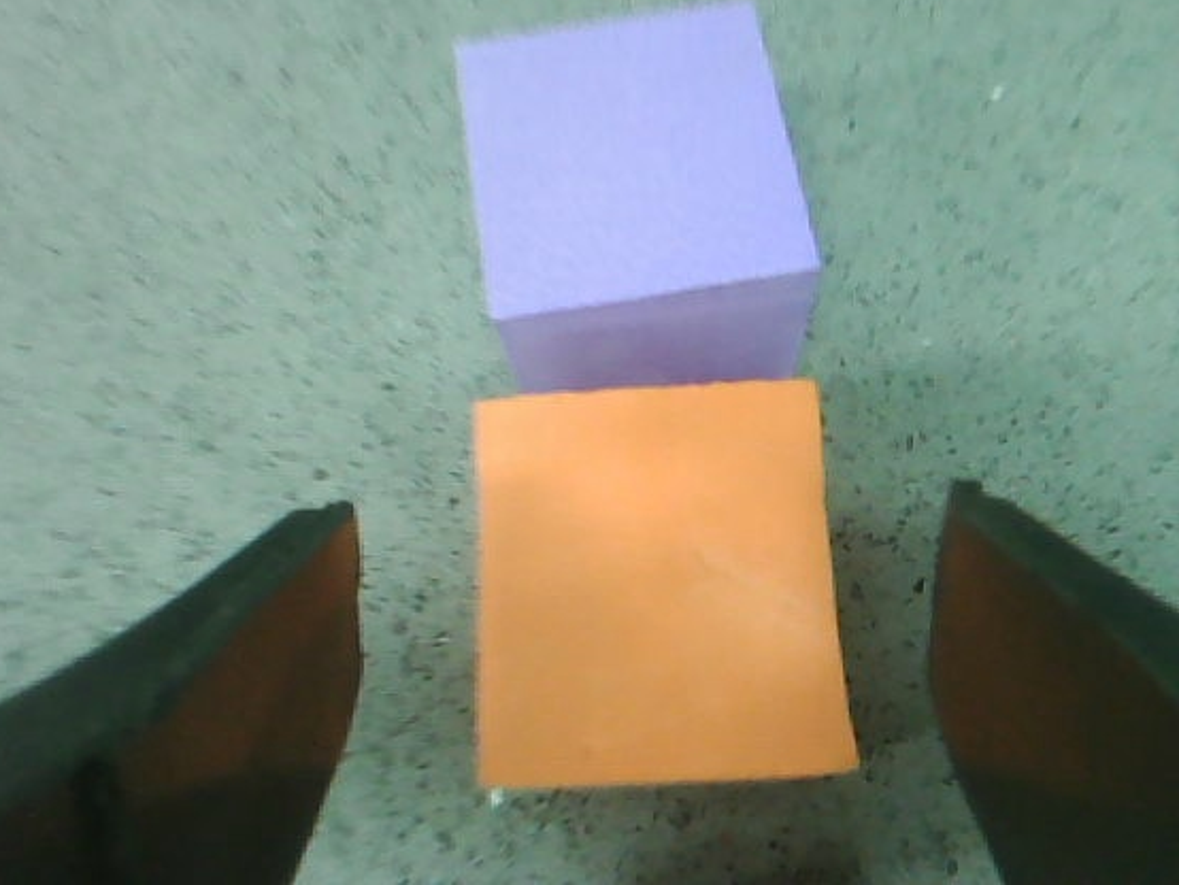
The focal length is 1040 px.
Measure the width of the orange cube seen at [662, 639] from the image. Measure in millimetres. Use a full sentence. The true width of the orange cube seen at [662, 639] is 56 mm.
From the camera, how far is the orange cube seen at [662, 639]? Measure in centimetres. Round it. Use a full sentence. Relative to the camera, the orange cube seen at [662, 639] sits at a depth of 16 cm.
